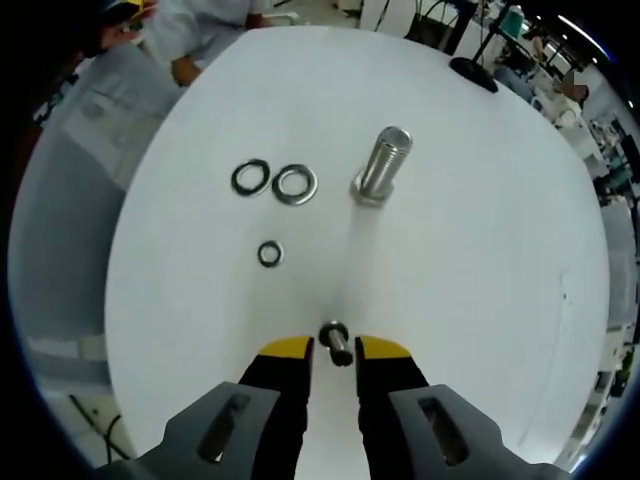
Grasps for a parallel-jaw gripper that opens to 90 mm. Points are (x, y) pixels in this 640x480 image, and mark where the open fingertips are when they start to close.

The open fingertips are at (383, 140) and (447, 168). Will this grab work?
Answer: No

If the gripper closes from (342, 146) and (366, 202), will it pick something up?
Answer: No

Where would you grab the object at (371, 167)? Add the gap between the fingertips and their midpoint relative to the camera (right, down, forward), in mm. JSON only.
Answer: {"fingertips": [[370, 141], [396, 196]], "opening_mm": 43, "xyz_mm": [35, -49, 125]}

